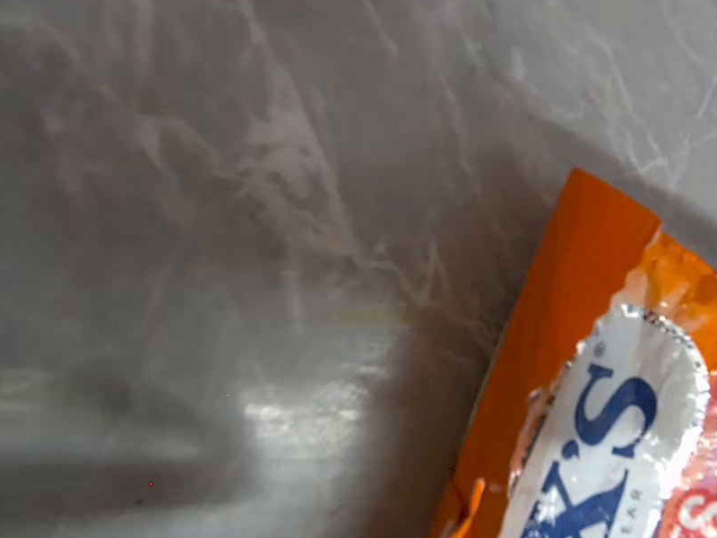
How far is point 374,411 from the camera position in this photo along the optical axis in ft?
0.397

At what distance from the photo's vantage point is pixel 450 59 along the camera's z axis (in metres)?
0.103

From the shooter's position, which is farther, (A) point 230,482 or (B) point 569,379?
(A) point 230,482

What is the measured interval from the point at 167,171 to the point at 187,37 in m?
0.019

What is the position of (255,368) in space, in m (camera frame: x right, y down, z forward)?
(-0.016, 0.016, 0.115)

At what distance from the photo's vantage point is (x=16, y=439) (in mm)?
112

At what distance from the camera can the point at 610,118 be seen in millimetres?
110

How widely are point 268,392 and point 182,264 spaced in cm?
2.6

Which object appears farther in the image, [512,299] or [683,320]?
[512,299]

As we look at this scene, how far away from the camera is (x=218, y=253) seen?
108 millimetres

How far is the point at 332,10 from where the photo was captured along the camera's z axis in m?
0.099

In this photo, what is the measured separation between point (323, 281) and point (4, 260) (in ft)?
0.145

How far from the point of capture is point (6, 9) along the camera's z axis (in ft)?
0.309

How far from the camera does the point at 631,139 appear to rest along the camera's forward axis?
0.367 ft

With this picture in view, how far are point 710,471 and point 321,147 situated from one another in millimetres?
85

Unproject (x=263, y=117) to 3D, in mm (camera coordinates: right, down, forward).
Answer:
(-13, -22, 102)

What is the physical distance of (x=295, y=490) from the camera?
124 millimetres

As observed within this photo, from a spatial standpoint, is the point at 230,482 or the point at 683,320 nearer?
the point at 683,320

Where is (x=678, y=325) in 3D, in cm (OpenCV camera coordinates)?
(5.3, 0.9, 9.0)

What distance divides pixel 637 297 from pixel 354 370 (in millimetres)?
54

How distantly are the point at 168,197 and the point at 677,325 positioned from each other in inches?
3.26
